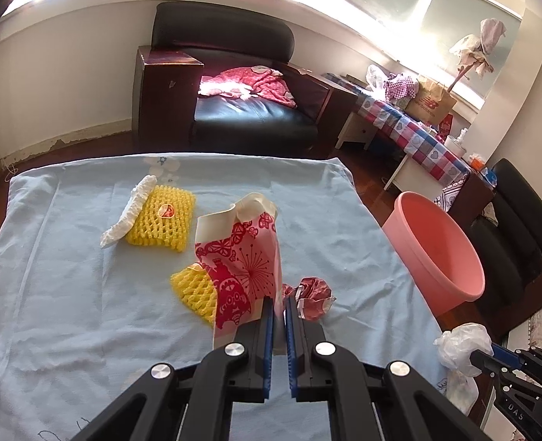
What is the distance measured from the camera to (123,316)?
0.15 meters

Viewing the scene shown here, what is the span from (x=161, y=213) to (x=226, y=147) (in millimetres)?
663

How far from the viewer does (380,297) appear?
244 millimetres

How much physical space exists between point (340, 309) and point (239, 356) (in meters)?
0.18

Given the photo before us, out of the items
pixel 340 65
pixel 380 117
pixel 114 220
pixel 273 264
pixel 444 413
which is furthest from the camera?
pixel 340 65

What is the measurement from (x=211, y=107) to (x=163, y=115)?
221mm

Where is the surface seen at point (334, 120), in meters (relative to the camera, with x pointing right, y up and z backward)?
(0.286, 0.465, -1.001)

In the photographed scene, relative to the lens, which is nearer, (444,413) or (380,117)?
(444,413)

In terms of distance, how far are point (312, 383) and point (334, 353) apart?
0.01 metres

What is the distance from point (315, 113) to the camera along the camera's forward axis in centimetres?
98.1

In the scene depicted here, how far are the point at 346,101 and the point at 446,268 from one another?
0.84 meters

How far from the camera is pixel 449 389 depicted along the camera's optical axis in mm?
157

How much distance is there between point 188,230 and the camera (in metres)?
0.23

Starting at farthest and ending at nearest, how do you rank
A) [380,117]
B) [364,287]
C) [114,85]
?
[380,117], [114,85], [364,287]

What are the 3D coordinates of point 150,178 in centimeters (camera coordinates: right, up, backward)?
(-13.0, 4.7, -23.2)

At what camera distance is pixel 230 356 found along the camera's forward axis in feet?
0.22

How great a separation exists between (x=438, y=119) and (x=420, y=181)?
24.58 inches

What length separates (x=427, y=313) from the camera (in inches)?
9.03

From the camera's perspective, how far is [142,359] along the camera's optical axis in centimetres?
13.7

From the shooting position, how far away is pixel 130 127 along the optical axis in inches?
46.69

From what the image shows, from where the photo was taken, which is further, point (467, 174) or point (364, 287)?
point (467, 174)

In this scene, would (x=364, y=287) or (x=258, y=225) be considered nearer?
(x=258, y=225)

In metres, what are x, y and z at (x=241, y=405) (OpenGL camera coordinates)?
(-0.023, -0.133, -0.135)
